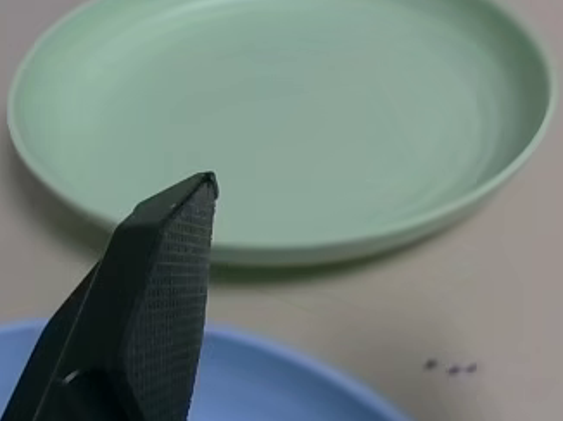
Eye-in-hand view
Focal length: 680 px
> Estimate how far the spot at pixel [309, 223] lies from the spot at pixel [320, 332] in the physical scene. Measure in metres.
The distance from the spot at pixel [320, 332] to the spot at pixel [309, 223] is 0.041 m.
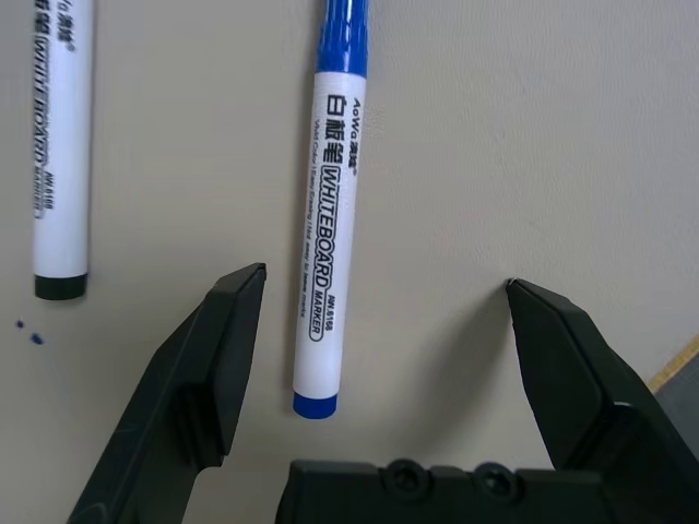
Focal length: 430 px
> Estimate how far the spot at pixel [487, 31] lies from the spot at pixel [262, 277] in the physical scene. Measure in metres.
The distance from the spot at pixel [262, 277] to the spot at pixel [487, 31] is 0.092 m.
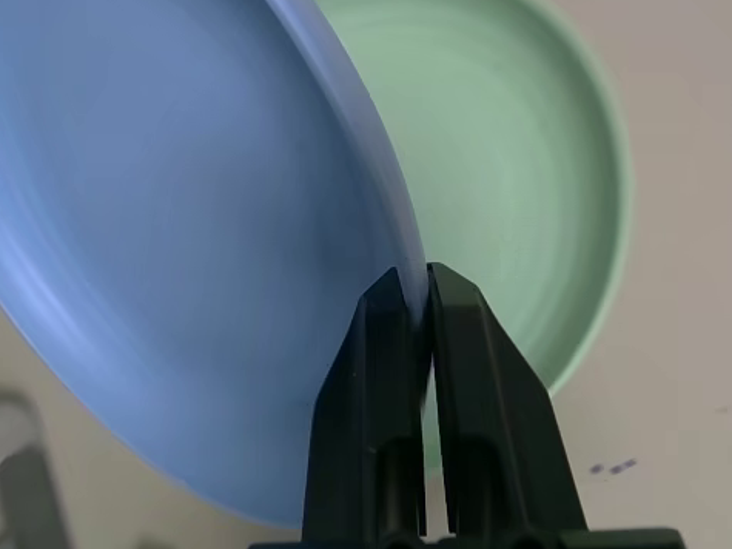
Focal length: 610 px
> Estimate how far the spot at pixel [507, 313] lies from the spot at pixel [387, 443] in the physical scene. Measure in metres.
The distance from the spot at pixel [387, 443] to the spot at pixel [507, 313] is 0.142 m.
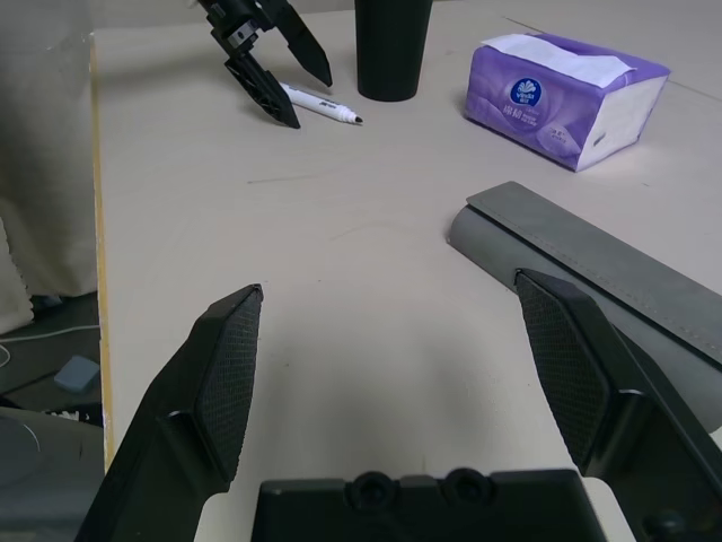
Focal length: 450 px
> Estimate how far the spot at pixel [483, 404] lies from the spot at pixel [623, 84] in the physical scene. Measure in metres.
The distance from the spot at pixel [623, 84] to the spot at pixel [483, 404] is 0.258 m.
